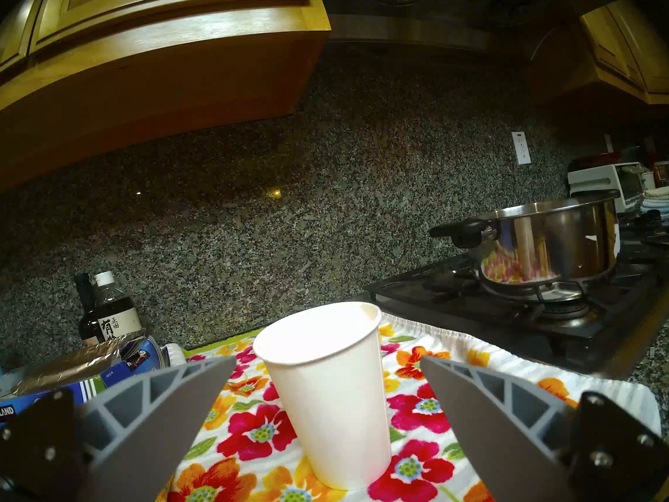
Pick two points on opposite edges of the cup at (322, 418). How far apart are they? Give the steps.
Physical size ≈ 12.4 cm
Endpoints: (316, 307), (327, 485)
Size in pixels = √((327 - 316)² + (485 - 307)²) = 178 px
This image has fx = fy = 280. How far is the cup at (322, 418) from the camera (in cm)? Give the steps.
Distance from the camera = focal length × physical size / size in pixels = 280 × 12.4 / 178 = 19.5 cm
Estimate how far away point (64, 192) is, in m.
0.496
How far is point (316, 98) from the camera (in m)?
0.641
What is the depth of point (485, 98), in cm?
79.9
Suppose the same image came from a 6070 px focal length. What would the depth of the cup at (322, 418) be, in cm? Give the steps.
Distance from the camera = focal length × physical size / size in pixels = 6070 × 12.4 / 178 = 422.9 cm
